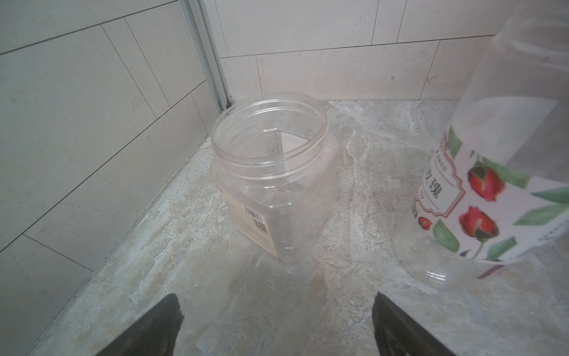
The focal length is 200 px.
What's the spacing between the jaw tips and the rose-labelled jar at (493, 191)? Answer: About 108 millimeters from the rose-labelled jar at (493, 191).
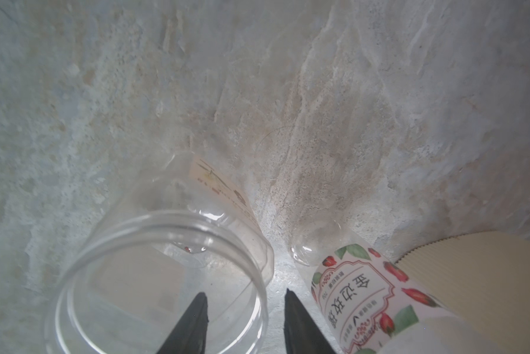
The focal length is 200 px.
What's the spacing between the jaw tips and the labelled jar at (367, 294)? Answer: About 78 millimeters from the labelled jar at (367, 294).
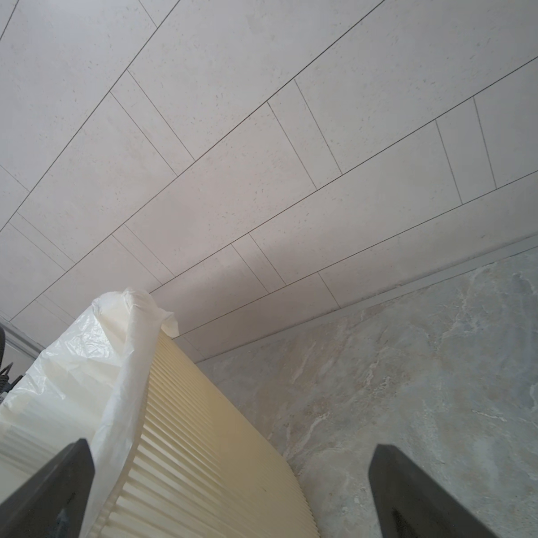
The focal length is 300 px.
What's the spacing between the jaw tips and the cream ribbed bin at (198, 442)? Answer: About 152 millimeters from the cream ribbed bin at (198, 442).
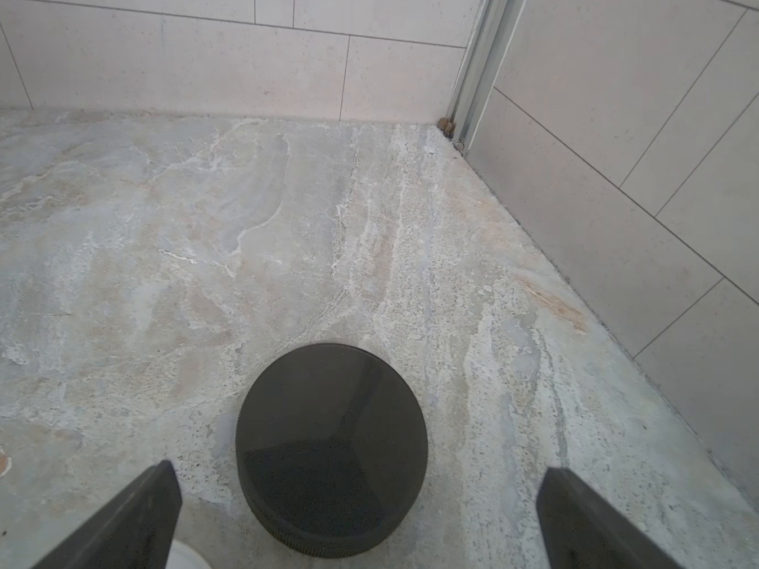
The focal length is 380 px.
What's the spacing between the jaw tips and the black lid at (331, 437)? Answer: About 76 millimeters from the black lid at (331, 437).
